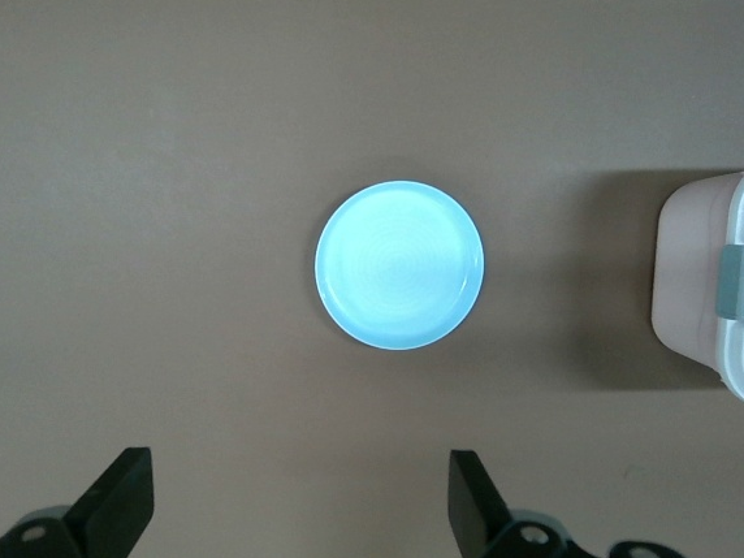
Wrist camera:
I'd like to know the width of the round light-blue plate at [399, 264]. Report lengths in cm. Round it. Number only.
19
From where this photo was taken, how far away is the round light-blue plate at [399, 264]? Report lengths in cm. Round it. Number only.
57
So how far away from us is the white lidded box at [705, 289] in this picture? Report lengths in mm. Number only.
477
